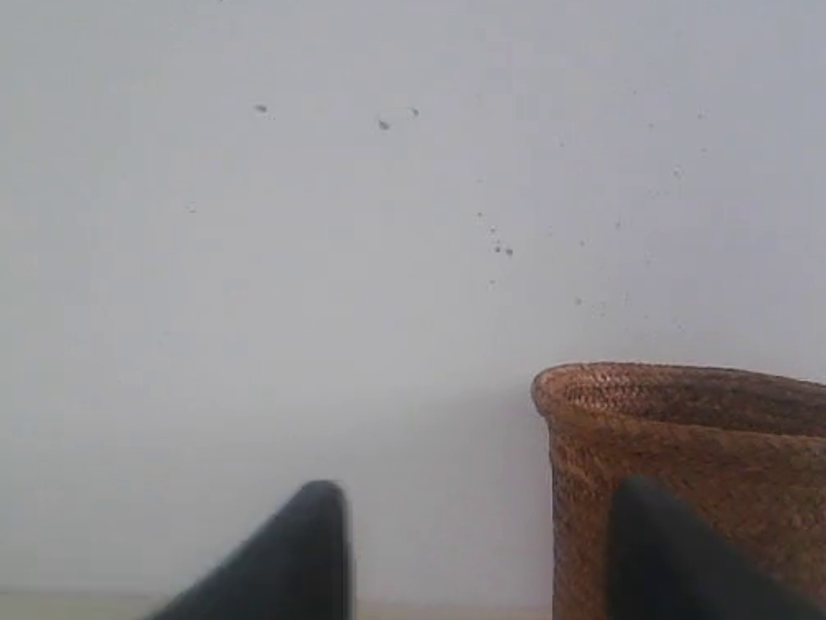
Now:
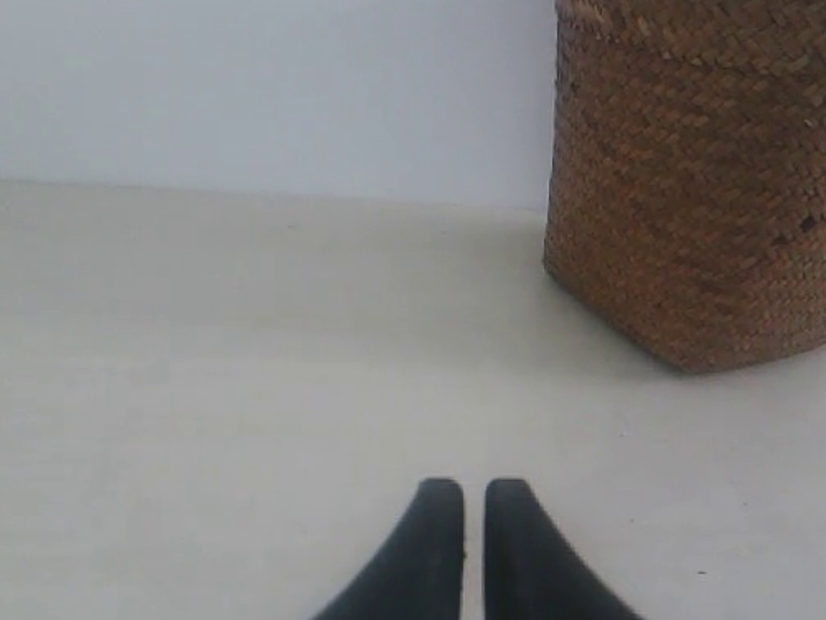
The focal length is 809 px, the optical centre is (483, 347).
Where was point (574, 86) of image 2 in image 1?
[568, 525]
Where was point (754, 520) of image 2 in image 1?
out of view
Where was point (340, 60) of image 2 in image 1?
[363, 482]
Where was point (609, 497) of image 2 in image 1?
out of view
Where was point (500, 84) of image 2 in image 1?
[504, 499]
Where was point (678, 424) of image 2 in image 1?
out of view
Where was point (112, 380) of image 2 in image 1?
out of view
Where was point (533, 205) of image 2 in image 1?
[537, 606]
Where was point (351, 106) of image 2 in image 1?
[371, 520]
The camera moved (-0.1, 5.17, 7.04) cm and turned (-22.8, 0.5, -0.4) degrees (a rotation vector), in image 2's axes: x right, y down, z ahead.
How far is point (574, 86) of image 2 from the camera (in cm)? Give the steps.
In image 1: (568, 525)
Lens distortion: small
Corrected for the turn = (568, 525) rotated by (22.8, -0.5, 0.4) degrees = (560, 199)
Parallax in y = 199 - 86 = 113 px
Pixels from centre = 199 - 347 = -148 px
Depth = (focal length * move down - pixels from centre * move ahead) / parallax = (809 * 5.17 - (-148) * 7.04) / 113 = (4182.53 - (-1041.92)) / 113 = 5224.45 / 113 = 46.2 cm
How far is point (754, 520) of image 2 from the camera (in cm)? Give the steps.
In image 1: out of view, so can't triangulate
Depth: about 38.7 cm
